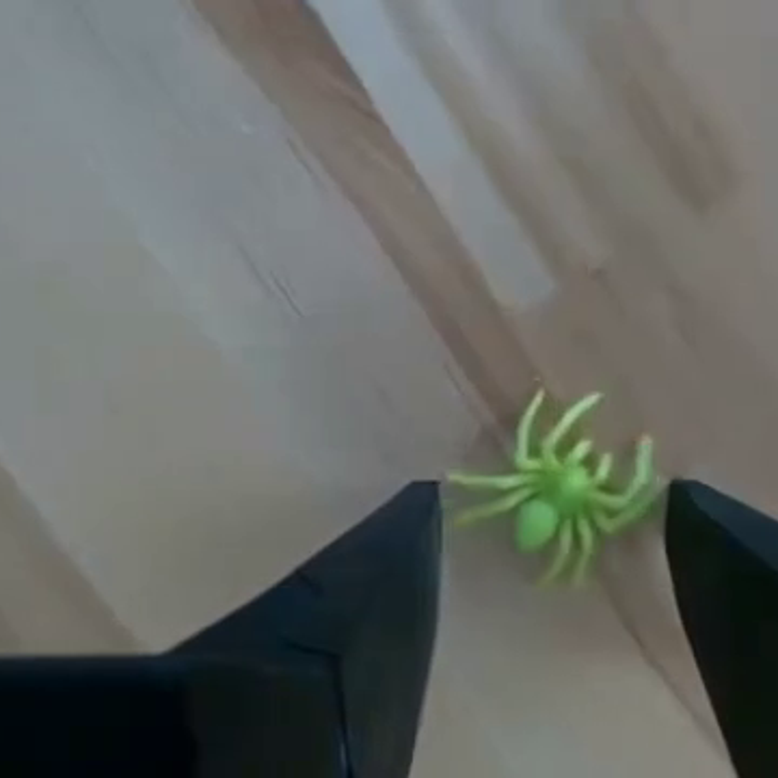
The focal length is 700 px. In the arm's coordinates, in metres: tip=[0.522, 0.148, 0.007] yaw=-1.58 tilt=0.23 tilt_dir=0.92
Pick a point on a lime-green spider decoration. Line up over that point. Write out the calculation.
Lime-green spider decoration: at (554, 498)
Spot straight below the gripper: (565, 498)
Error right in the image ≈ -0.002 m
Error up in the image ≈ 0.000 m
Image right, in the arm's axes = (cos(yaw), sin(yaw)) = (cos(-1.58), sin(-1.58)) = (-0.009, -1.000)
Image up, in the arm's axes = (-sin(yaw), cos(yaw)) = (1.000, -0.009)
Move = error right × image right + error up × image up = -0.002 × (-0.009, -1.000) + 0.000 × (1.000, -0.009) = (0.000, 0.002) m
Target = tip + move = (0.522, 0.148) + (0.000, 0.002) = (0.522, 0.150) m
Distance to move = √(0.000² + 0.002²) = 0.002 m
Lined up to begin with (within 0.02 m)? 0.002 < 0.02, so yes
